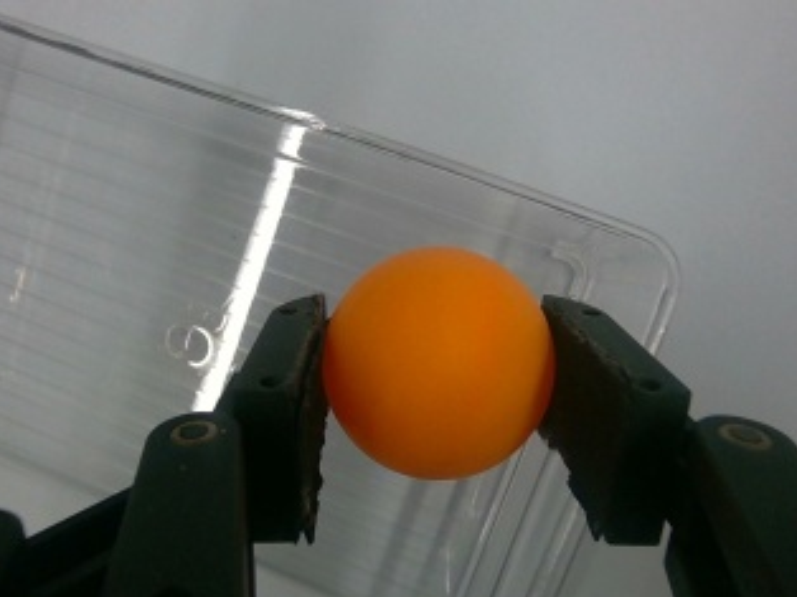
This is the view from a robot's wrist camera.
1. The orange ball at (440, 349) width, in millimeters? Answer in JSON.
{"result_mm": 34}
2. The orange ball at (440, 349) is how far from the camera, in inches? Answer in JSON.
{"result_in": 3.0}
